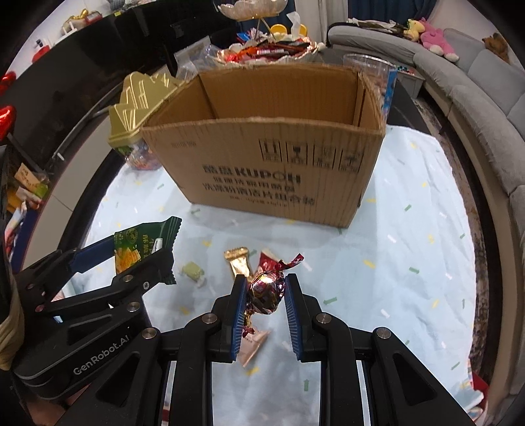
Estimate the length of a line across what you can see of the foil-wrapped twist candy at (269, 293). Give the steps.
Actual size ≈ 2.0 cm
Edge pixels: (250, 283), (280, 300)
Size in pixels = √((280 − 250)² + (300 − 283)²) = 34 px
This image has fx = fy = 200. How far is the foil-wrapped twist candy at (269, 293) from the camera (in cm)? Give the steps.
Distance = focal length × actual size / size in pixels = 200 × 2.0 / 34 = 11.8 cm
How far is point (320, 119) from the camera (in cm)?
25.8
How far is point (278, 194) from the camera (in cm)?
21.2
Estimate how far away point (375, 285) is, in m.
0.205
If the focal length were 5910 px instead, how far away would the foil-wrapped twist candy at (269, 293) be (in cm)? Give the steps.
Distance = focal length × actual size / size in pixels = 5910 × 2.0 / 34 = 347.6 cm
